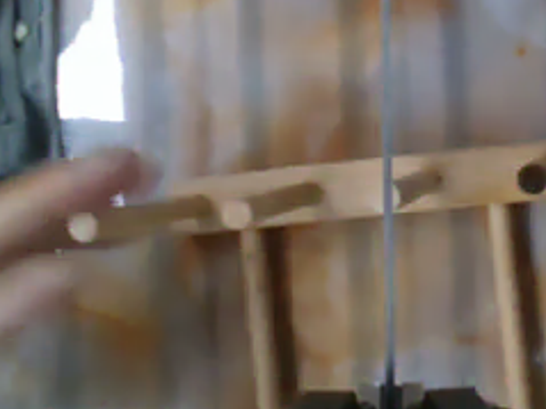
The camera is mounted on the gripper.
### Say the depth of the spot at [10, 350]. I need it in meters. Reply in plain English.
The spot at [10, 350] sits about 0.440 m away.

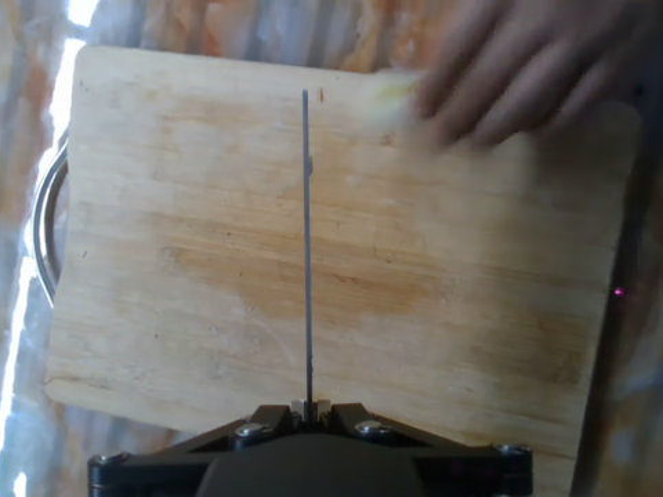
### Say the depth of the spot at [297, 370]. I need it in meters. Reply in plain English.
The spot at [297, 370] sits about 0.383 m away.

